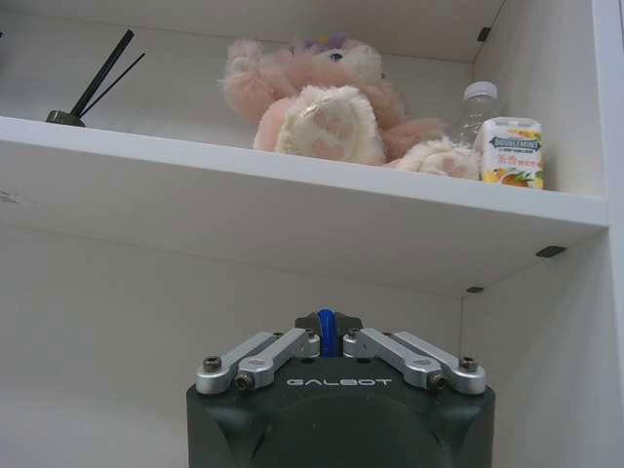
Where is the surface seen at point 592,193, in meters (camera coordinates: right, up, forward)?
(0.172, 0.026, 0.225)

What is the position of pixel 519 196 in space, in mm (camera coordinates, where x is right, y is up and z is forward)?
(121, 23, 214)

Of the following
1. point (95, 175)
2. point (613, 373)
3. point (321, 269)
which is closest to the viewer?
point (613, 373)

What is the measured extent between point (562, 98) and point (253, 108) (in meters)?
0.252

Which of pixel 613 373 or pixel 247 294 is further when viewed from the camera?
pixel 247 294

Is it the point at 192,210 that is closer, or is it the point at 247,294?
the point at 192,210

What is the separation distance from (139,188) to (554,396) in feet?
1.015

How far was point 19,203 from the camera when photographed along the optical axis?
0.370m

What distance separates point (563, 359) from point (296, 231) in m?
0.198

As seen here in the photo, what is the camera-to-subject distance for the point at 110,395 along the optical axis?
0.405 m

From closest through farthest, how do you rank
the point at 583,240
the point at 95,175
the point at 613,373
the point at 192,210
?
the point at 613,373
the point at 583,240
the point at 95,175
the point at 192,210

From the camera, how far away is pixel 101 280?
0.445m

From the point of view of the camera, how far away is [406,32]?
49.8 centimetres

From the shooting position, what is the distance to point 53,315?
0.435 meters

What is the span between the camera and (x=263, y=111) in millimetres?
361

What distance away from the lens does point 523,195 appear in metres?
0.214

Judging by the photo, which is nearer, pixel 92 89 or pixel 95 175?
pixel 95 175

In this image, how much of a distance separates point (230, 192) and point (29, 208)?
0.866ft

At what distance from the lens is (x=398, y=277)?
0.382m

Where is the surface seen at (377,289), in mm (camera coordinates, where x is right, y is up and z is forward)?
(81, -59, 429)

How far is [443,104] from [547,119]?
227mm

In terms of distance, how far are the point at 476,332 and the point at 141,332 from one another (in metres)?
0.354

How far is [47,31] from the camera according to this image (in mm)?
571
